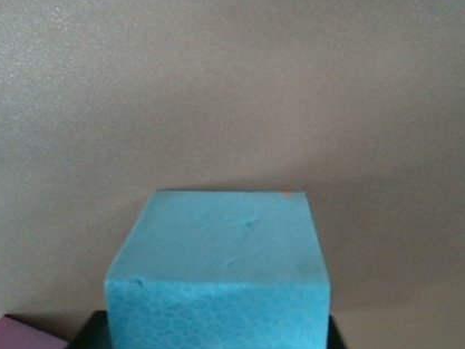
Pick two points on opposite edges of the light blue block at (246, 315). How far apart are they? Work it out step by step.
Real size ≈ 5.8 cm
Edges: (108, 314), (326, 317)
Size in pixels = √((326 - 108)² + (317 - 314)²) = 218 px
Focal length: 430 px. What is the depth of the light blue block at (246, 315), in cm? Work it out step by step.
Depth = focal length × real size / size in pixels = 430 × 5.8 / 218 = 11.4 cm
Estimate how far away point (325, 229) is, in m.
0.17
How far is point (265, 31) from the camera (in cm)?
14.3
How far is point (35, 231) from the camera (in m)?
0.18
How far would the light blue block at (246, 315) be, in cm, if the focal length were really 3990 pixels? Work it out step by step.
Depth = focal length × real size / size in pixels = 3990 × 5.8 / 218 = 106.2 cm
